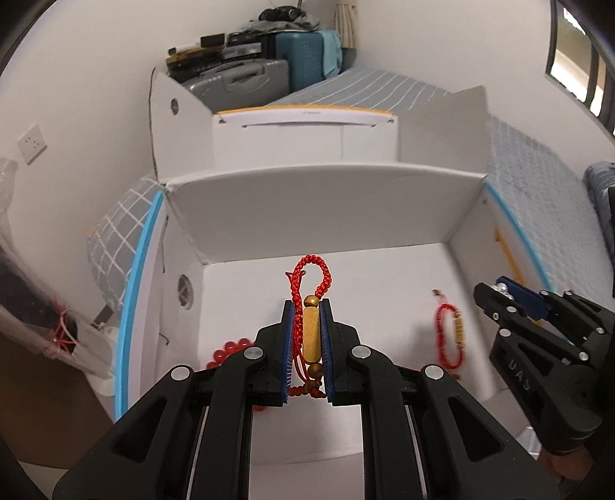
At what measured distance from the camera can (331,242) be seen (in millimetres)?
264

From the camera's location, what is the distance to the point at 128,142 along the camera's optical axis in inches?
22.20

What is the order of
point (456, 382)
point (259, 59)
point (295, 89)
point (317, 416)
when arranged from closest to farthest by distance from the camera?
point (456, 382) < point (317, 416) < point (259, 59) < point (295, 89)

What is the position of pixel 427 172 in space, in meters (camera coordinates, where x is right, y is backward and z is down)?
(0.116, -0.195, -0.077)

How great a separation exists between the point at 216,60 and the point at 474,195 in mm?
824

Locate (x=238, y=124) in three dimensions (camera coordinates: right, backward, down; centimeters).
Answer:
(-11.5, -35.4, -22.2)

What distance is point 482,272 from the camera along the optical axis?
0.740 feet

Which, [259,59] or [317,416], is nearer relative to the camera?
[317,416]

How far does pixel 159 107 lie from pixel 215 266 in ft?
0.61

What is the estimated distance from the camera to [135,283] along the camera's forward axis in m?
0.12

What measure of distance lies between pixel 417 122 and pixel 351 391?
415 millimetres

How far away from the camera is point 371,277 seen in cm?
26.2

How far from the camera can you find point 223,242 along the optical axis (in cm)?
23.8

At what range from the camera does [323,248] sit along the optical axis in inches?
10.65

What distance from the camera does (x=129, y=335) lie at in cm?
10.4

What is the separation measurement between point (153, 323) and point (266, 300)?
0.13 metres

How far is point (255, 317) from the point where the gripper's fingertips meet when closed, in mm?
117

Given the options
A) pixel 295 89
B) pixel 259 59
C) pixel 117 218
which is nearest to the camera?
pixel 117 218

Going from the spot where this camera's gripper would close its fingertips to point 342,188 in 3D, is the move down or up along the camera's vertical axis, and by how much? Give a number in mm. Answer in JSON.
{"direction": "up", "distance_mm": 92}

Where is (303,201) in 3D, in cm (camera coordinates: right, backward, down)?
(-0.2, -21.0, -4.6)

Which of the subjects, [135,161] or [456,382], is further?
[135,161]

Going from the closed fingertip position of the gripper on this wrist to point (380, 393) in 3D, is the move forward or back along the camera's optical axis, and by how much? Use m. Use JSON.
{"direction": "back", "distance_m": 0.072}

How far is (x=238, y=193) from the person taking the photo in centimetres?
19.2

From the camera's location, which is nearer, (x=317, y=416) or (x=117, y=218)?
(x=317, y=416)

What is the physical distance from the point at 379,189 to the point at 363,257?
0.09 metres

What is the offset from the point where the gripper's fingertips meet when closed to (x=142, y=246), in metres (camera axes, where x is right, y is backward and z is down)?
(-0.112, -0.004, -0.039)

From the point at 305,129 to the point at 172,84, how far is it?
9.71 inches
